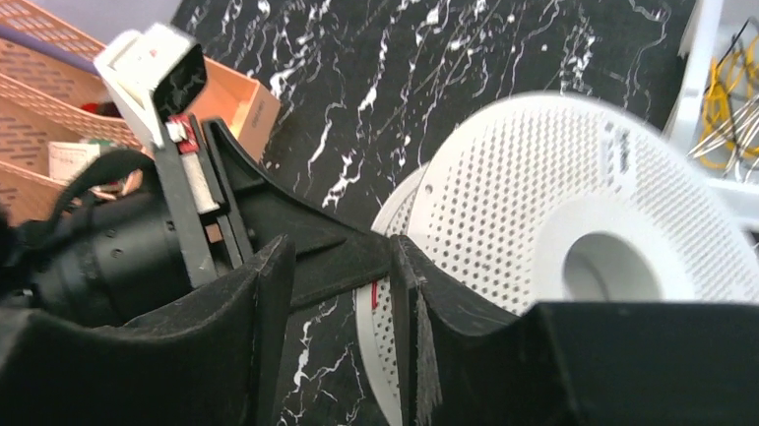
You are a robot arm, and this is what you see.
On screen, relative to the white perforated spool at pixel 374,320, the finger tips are higher.
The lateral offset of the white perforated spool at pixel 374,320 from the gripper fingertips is 0.6 in to the right.
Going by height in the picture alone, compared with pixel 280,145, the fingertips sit lower.
